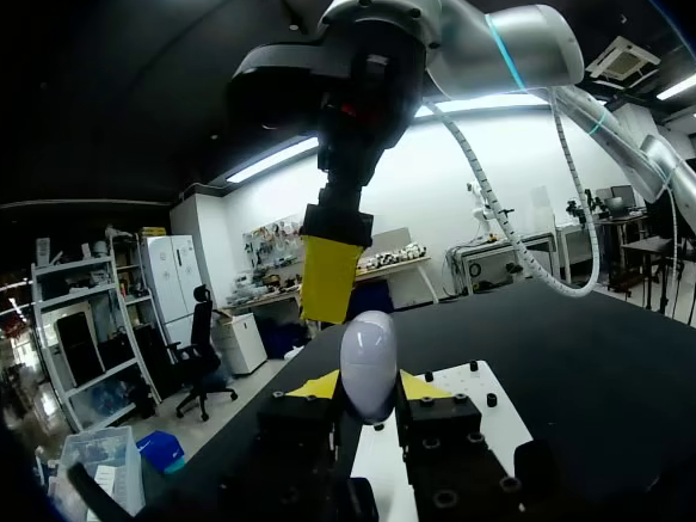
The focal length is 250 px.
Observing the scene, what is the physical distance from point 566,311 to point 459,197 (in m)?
2.81

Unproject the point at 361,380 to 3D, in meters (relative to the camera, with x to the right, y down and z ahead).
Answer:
(0.004, 0.046, 0.090)

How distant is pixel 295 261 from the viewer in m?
3.40

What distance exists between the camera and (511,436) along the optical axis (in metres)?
0.14

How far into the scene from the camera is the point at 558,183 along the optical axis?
230.5 centimetres

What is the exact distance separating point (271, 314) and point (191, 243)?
5.184ft

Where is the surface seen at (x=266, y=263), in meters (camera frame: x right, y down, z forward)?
(-1.187, 0.024, 3.555)

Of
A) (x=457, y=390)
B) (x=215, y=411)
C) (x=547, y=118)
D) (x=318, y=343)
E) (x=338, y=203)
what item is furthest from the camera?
(x=547, y=118)

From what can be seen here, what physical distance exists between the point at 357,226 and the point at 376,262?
2.80 meters

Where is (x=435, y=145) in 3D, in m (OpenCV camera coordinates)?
(1.085, -1.521, 2.879)

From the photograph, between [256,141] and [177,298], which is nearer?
[177,298]

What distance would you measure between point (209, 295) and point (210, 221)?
1.72 m

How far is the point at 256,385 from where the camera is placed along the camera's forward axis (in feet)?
7.01

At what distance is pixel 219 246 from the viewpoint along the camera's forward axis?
348.3 centimetres

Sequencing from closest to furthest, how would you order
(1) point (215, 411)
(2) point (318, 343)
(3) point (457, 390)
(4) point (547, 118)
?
(3) point (457, 390) < (2) point (318, 343) < (1) point (215, 411) < (4) point (547, 118)

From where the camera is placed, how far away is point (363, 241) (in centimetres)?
10.2

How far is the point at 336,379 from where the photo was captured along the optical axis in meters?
0.10

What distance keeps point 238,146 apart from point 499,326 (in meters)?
3.85

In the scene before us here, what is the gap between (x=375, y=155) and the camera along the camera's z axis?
113mm

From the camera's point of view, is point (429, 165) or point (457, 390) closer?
point (457, 390)

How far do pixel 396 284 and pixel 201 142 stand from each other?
11.731 ft

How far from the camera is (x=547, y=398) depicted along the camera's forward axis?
0.17 meters
